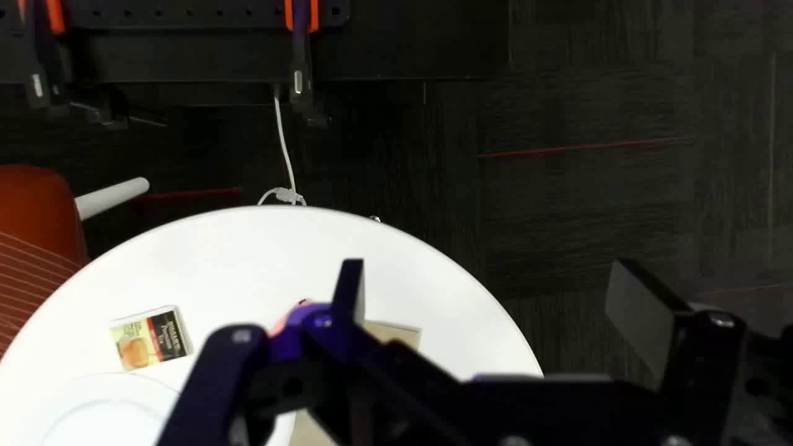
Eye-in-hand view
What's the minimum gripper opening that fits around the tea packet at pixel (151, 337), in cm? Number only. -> 6.2
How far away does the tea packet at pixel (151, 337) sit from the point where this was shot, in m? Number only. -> 0.436
